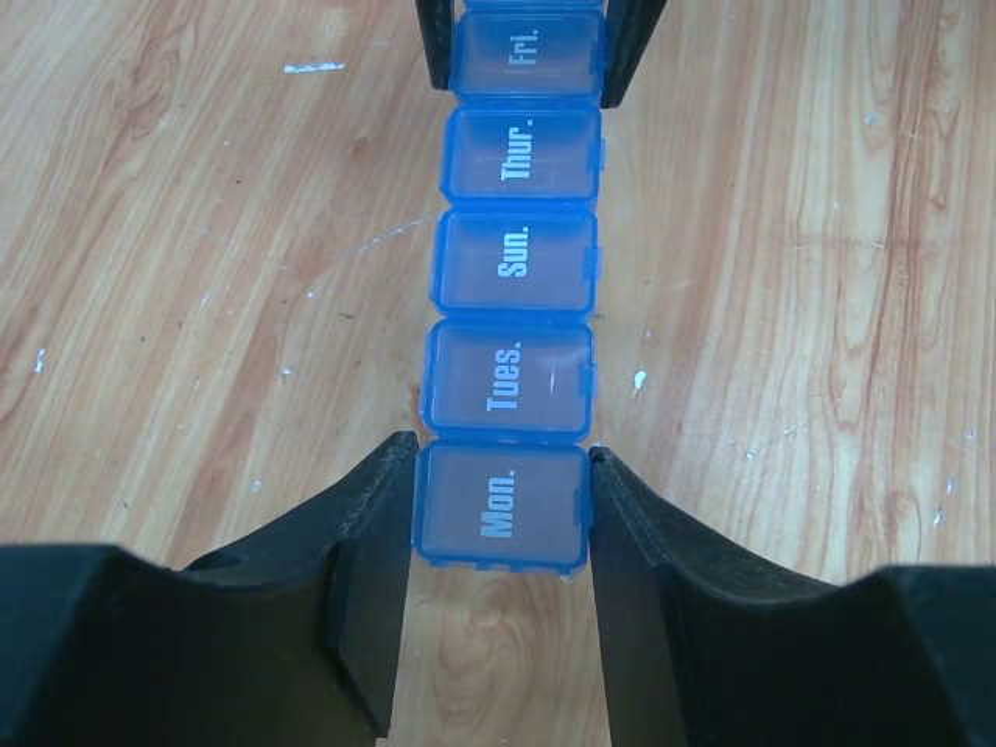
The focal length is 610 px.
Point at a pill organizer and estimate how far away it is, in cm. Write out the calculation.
Location: (495, 506)
Edges: (500, 566), (504, 445)
Size in pixels = √((504 - 500)² + (566 - 445)²) = 121 px
Real size ≈ 2.6 cm
Distance = focal length · real size / size in pixels = 610 · 2.6 / 121 = 13.1 cm
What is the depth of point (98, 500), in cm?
20.4
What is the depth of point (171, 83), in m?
0.257
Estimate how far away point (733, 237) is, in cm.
20.5
